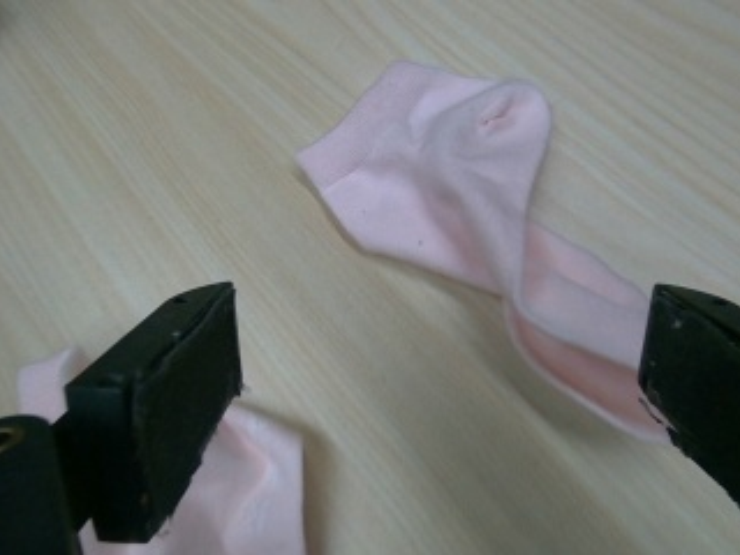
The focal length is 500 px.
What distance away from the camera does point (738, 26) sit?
0.190 metres

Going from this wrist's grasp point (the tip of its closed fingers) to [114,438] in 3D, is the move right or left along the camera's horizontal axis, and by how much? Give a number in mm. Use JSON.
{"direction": "left", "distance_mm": 46}

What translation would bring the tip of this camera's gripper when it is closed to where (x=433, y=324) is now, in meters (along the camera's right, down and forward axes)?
(0.008, 0.010, 0.064)

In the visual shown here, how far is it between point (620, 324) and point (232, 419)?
0.423ft

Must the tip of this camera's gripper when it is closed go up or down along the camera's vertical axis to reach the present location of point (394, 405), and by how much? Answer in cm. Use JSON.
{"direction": "down", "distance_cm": 3.7}

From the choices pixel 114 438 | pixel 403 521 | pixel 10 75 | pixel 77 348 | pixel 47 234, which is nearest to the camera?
pixel 114 438

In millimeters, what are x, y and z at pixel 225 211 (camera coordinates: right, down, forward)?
(-57, -26, 203)

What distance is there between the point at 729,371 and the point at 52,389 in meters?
0.196

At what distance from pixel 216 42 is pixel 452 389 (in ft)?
0.600

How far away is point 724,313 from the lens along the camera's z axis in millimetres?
77

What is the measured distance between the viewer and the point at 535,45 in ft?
0.663

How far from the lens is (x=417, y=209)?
0.182 meters

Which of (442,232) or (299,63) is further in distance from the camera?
(299,63)

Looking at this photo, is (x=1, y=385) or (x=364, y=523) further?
(x=1, y=385)

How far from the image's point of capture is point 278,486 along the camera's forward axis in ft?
0.548

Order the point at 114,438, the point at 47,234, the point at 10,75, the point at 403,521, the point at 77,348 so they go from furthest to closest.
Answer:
the point at 10,75 > the point at 47,234 > the point at 77,348 > the point at 403,521 > the point at 114,438

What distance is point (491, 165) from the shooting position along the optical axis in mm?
170

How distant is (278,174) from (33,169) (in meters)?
0.111

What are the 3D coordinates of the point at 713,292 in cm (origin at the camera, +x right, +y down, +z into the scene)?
(11.7, 0.5, 16.5)

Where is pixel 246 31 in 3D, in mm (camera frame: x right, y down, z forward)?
(-55, -111, 228)

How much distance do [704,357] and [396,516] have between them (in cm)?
11.5

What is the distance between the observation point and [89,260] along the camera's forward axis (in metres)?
0.206

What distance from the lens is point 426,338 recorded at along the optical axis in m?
0.175

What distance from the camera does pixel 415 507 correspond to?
0.527ft

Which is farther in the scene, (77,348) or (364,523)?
(77,348)

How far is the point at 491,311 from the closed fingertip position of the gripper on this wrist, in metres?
0.069

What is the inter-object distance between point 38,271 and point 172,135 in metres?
0.077
